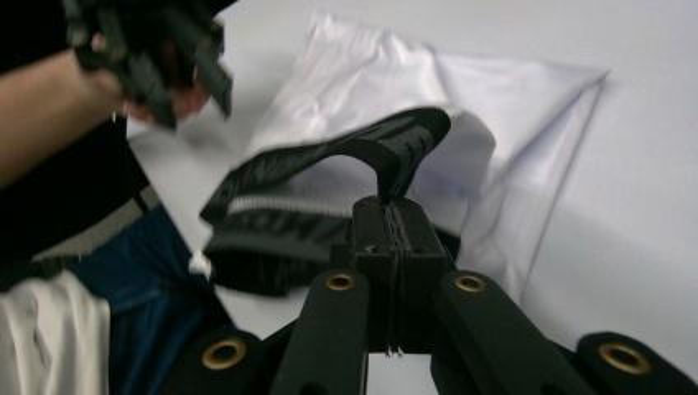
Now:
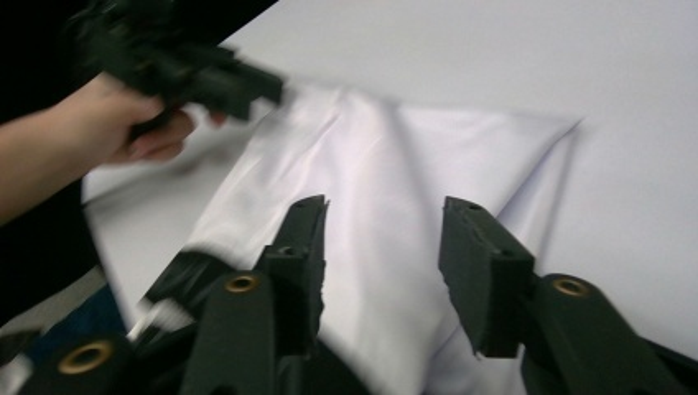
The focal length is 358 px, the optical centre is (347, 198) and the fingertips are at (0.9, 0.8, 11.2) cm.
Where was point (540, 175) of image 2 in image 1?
[567, 116]
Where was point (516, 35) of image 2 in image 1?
out of view
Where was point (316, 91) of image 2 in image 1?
[358, 33]
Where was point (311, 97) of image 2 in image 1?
[353, 39]
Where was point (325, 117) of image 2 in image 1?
[366, 57]
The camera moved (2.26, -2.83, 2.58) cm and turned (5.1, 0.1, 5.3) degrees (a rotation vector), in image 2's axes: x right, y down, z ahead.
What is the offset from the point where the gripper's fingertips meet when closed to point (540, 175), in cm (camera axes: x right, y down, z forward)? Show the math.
In image 1: (567, 116)
Lens distortion: small
Without the rotation = (567, 116) rotated by (-5.1, -0.1, -5.3) degrees = (555, 130)
Parallax in y = 130 - 175 = -45 px
Pixels from centre = 130 - 198 = -68 px
Depth = (focal length × move down - pixels from centre × move ahead) / parallax = (358 × (-2.83) - (-68) × 2.58) / (-45) = (-1013.14 - (-175.44)) / (-45) = -837.7 / (-45) = 18.6 cm
Right of the camera = (x - centre x) × depth / focal length = (540 - 347) × 18.6 / 358 = 10.0 cm
Down from the camera = (y - centre y) × depth / focal length = (175 - 198) × 18.6 / 358 = -1.2 cm
Offset = (right, down, depth) - fingertips = (10.0, -1.2, 18.6) - (0.9, 0.8, 11.2) = (9.1, -2.0, 7.4) cm
Between the fingers? no
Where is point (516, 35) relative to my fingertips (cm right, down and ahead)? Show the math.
In image 1: out of view, so can't triangulate
Depth by eye ≈ 27.3 cm
Right of the camera ≈ 12.9 cm
Down from the camera ≈ -12.6 cm
Offset = (right, down, depth) - fingertips = (12.9, -12.6, 27.3) - (0.9, 0.8, 11.2) = (12.0, -13.4, 16.1) cm
Between the fingers? no
